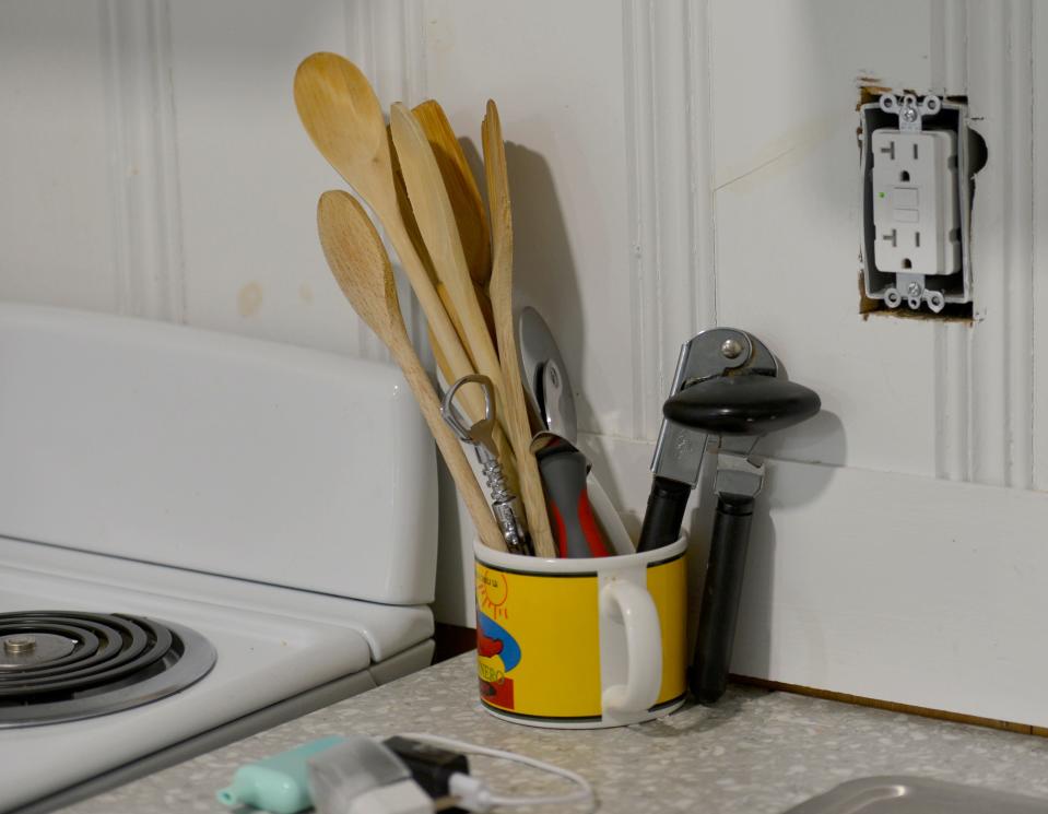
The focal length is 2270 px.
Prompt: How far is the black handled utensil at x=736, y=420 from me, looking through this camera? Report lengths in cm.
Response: 110.1 cm

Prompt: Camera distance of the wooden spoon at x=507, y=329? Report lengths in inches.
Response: 46.6 in

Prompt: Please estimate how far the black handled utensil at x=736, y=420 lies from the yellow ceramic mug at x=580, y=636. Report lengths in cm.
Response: 13.4 cm

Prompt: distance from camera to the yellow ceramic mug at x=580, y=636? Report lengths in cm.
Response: 112.8 cm

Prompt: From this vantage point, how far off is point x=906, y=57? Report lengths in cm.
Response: 109.5 cm

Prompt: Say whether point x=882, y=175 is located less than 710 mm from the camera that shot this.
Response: no

